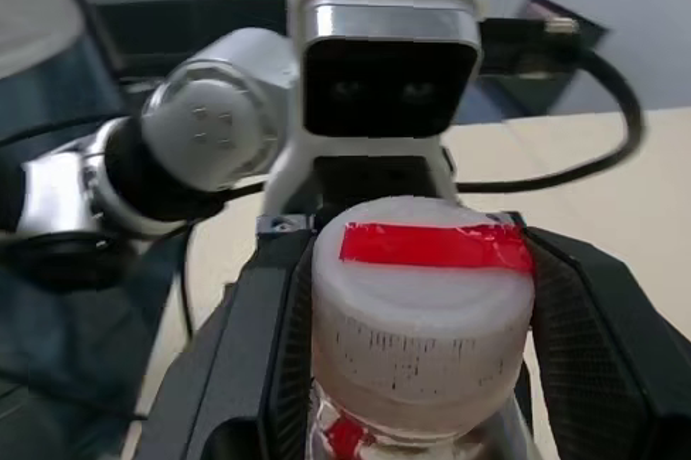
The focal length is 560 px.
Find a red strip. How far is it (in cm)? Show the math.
Pixel: (483, 246)
Edges: (342, 238), (527, 250)
Size in pixels = sqrt((527 - 342)^2 + (250 - 238)^2) = 185 px
Actual size: about 3.1 cm
Depth = focal length * actual size / size in pixels = 560 * 3.1 / 185 = 9.4 cm
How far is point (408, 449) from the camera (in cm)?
10.1
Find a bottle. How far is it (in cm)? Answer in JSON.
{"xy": [422, 447], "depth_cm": 10.1}
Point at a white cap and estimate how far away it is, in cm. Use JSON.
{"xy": [419, 346], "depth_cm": 8.1}
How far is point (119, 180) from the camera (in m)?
0.273
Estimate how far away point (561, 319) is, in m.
0.082
